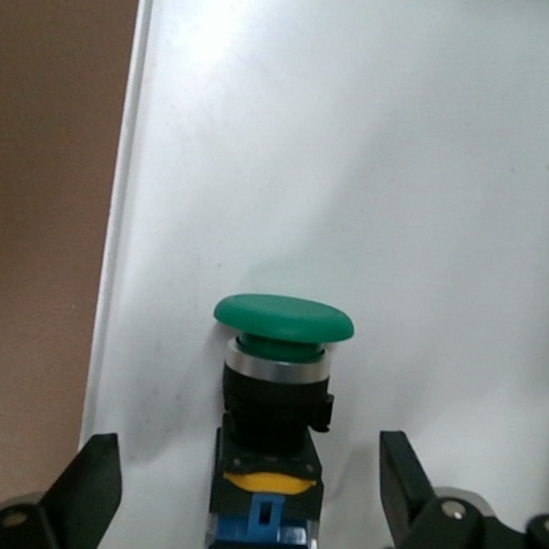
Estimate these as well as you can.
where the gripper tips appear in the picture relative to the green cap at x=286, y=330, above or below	below
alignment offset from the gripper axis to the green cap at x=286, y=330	1.2cm right, then 4.5cm up
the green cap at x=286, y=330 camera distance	13.2cm
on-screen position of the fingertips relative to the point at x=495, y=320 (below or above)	below
